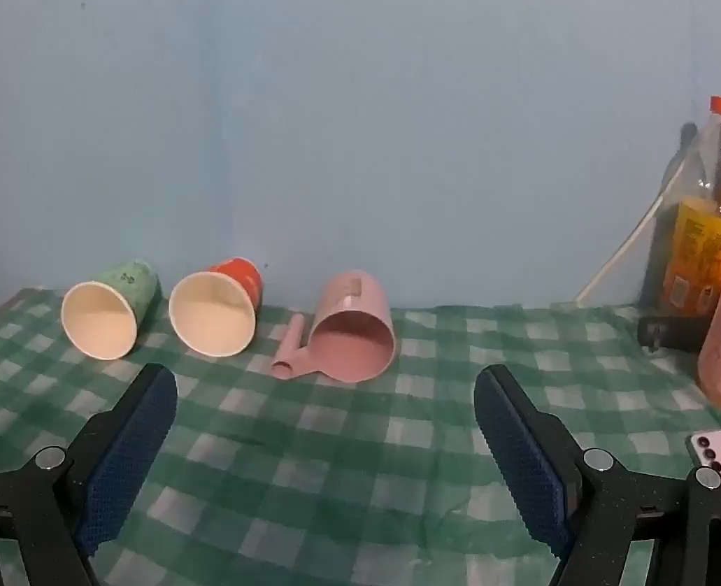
[request] Report the depth value at the spot at pixel (x=606, y=122). Answer in cm. Just the number.
[reply] 38.8
[request] depth from camera for the spot at pixel (x=74, y=191)
Answer in cm. Just the number.
[reply] 46.1
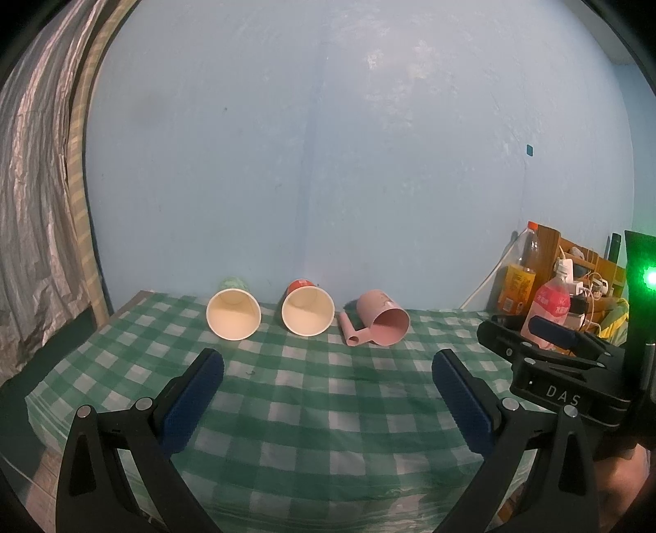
[request] Report the depth value at the spot at pixel (x=218, y=303). Answer in cm. Just the number.
[reply] 37.2
[request] depth from camera for the spot at pixel (x=133, y=258)
Answer in cm. Just the number.
[reply] 44.7
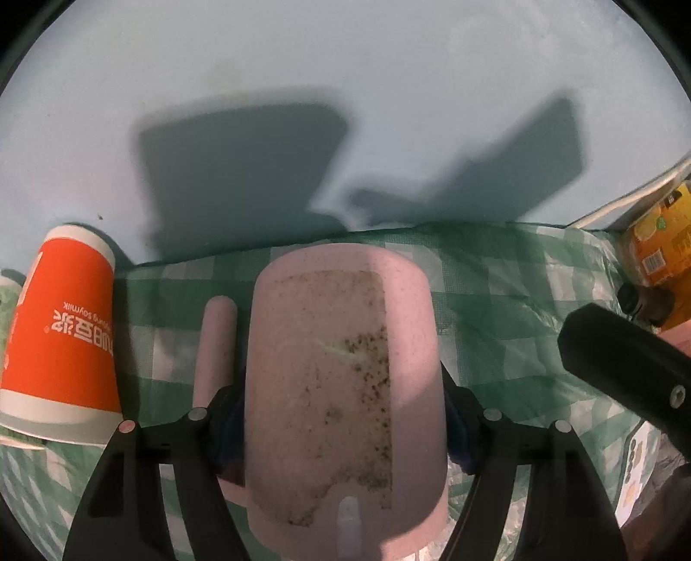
[request] Report the depth value at the spot at pixel (x=337, y=126). Answer in cm. Just the number.
[reply] 8.6
[request] depth from camera for the spot at pixel (x=165, y=413)
Answer in cm. Just the number.
[reply] 10.9
